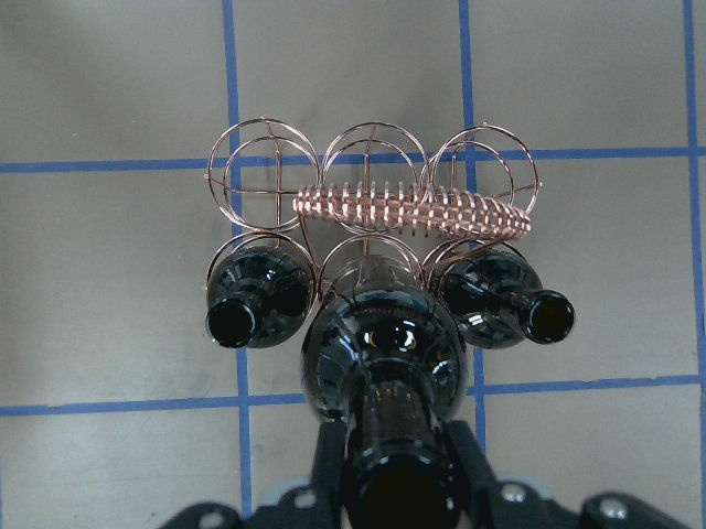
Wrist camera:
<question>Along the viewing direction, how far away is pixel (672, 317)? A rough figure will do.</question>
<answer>53 cm</answer>
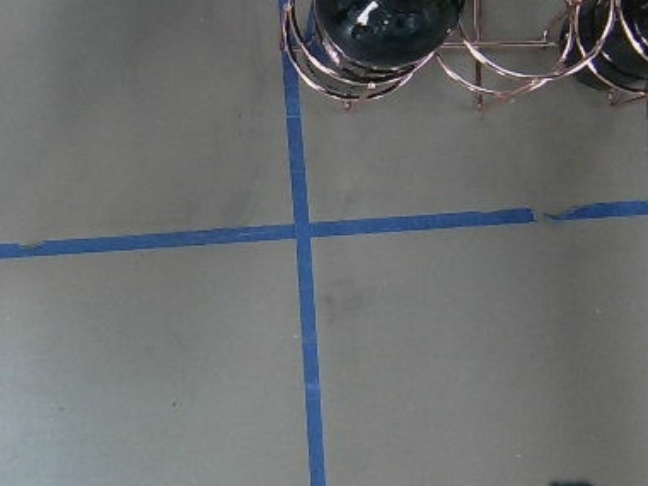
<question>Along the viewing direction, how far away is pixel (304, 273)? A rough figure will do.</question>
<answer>53 cm</answer>
